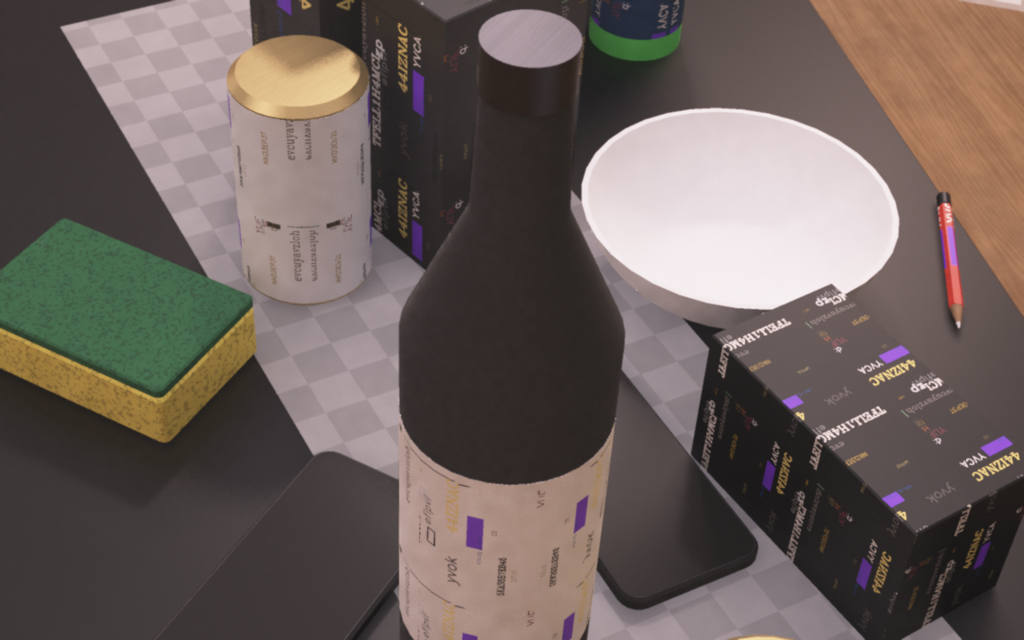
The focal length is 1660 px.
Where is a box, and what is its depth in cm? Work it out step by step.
Position in the image: (858, 463)
Edge pixels: (735, 324), (986, 591)
Size in the image = √((986 − 735)² + (591 − 324)²) = 366 px
Real size ≈ 15.6 cm
Depth = focal length × real size ÷ size in the image = 1660 × 15.6 ÷ 366 = 70.8 cm
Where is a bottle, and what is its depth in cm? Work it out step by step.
Position in the image: (509, 371)
Edge pixels: (399, 324), (623, 326)
Size in the image = √((623 − 399)² + (326 − 324)²) = 224 px
Real size ≈ 7.4 cm
Depth = focal length × real size ÷ size in the image = 1660 × 7.4 ÷ 224 = 54.8 cm
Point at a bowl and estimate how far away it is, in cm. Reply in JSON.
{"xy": [736, 213], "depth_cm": 89.3}
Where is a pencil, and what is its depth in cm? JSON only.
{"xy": [950, 256], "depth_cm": 87.3}
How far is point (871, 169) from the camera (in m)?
0.857
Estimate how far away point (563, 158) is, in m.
0.496
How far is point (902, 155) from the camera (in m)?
0.948
